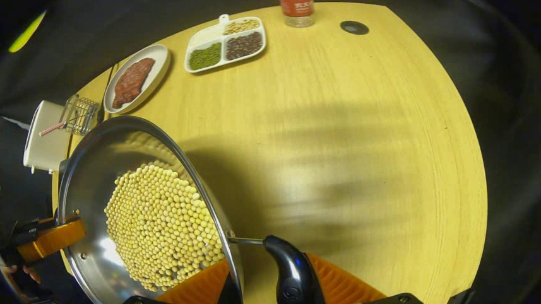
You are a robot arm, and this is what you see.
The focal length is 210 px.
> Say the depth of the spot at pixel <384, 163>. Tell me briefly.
Approximately 223 mm.
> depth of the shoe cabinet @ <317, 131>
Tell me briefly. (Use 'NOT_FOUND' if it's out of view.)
NOT_FOUND
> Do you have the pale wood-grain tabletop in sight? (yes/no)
Yes.
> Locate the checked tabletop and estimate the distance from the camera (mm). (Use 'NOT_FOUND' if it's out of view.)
NOT_FOUND
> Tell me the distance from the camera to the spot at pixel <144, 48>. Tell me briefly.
It's 383 mm away.
